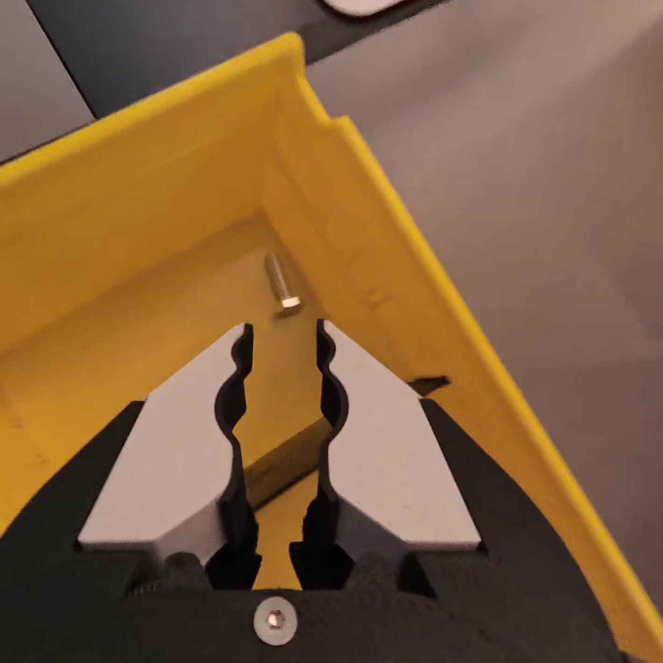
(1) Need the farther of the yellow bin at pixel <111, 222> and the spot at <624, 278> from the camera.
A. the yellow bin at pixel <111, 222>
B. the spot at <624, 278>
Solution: B
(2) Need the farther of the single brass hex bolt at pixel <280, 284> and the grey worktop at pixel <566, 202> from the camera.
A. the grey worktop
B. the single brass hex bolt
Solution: A
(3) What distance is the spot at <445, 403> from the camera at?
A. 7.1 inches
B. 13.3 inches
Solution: A
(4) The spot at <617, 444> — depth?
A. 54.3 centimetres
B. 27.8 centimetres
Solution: B
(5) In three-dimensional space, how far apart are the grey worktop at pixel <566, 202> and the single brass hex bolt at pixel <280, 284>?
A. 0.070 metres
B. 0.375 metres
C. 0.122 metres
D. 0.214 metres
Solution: D
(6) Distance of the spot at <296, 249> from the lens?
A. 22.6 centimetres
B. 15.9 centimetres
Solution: A
